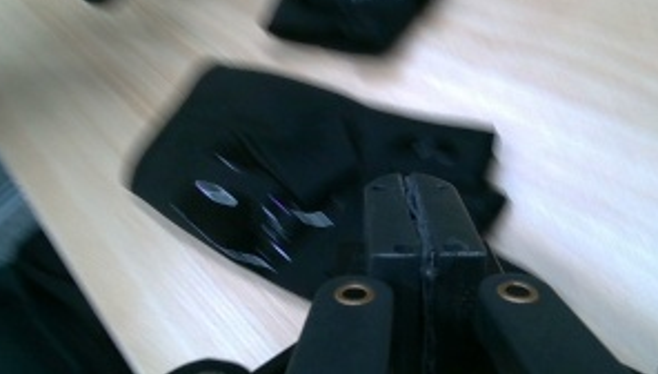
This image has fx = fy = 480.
In camera coordinates, point [27, 156] has a depth of 30 cm.
In camera coordinates, point [201, 252] has a depth of 23 cm.
In camera coordinates, point [643, 58] has a depth of 20 cm.
In camera coordinates, point [94, 212] has a depth of 26 cm.
In camera coordinates, point [145, 176] has a depth of 24 cm.
